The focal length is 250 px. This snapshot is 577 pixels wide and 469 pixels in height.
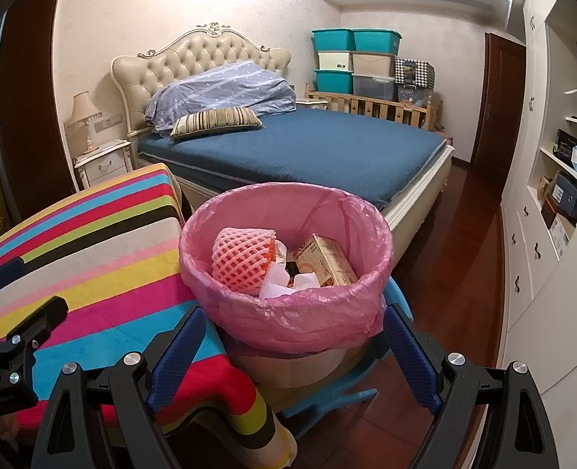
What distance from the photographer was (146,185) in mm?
441

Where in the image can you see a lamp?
[83, 110]

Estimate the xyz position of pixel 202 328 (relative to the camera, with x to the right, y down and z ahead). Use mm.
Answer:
(-42, 45, 109)

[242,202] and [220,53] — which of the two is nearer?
[242,202]

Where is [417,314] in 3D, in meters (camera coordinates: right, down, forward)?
(0.605, 0.370, 1.002)

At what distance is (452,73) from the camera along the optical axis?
7.502 ft

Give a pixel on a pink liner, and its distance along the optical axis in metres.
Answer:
(293, 318), 0.165 metres

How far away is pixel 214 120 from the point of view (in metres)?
1.284

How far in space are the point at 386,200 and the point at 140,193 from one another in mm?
683

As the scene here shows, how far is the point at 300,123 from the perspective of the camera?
1529 millimetres

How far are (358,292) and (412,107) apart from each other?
2903 millimetres

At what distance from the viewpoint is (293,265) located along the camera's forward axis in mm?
373

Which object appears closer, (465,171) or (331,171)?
(331,171)

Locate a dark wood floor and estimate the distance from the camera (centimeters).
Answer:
(466, 259), 127.9 centimeters

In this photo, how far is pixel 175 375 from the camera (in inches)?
3.01

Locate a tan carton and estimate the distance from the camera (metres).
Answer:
(326, 263), 0.316 metres

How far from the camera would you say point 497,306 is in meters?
0.937

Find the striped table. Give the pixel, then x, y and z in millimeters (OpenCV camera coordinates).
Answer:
(93, 266), at (-254, 38, 246)

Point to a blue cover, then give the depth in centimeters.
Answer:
(313, 146), 104.4 centimeters

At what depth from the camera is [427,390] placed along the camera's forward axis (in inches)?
2.35

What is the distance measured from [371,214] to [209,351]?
9.07 inches

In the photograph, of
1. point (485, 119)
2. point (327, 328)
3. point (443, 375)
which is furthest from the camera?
point (485, 119)

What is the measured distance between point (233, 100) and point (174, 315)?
1.875 meters
